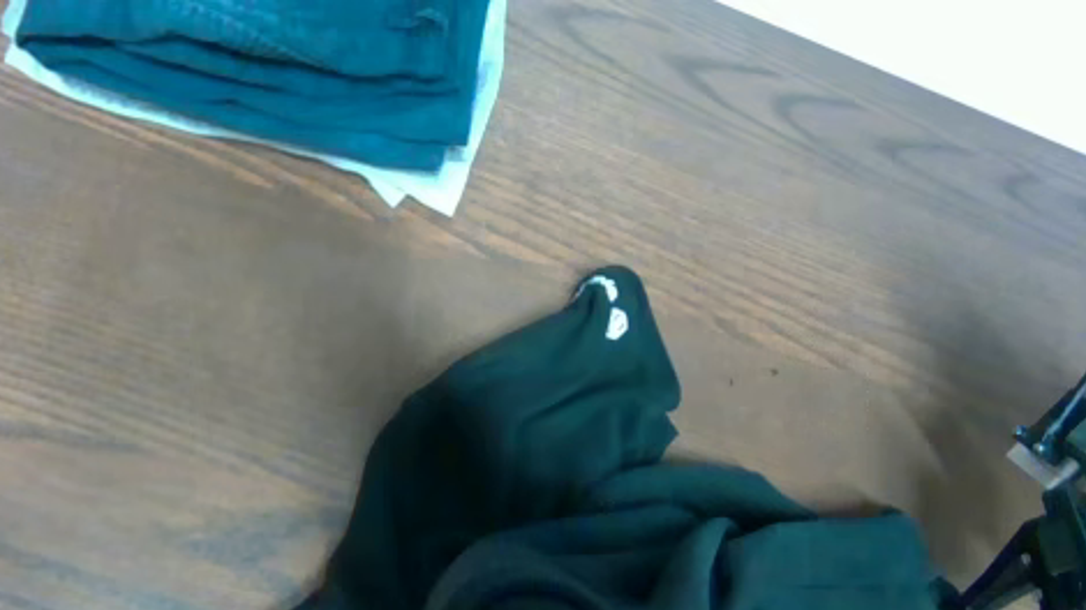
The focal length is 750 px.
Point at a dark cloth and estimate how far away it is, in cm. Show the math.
Pixel: (333, 77)
Edges: (93, 84), (474, 84)
Size in pixels = 474 - 93 = 381 px
Actual size ≈ 21.7 cm
Distance from the camera = focal length × actual size / size in pixels = 750 × 21.7 / 381 = 42.7 cm
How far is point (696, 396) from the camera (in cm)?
49.1
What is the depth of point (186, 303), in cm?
41.7
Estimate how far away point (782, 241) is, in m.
0.567
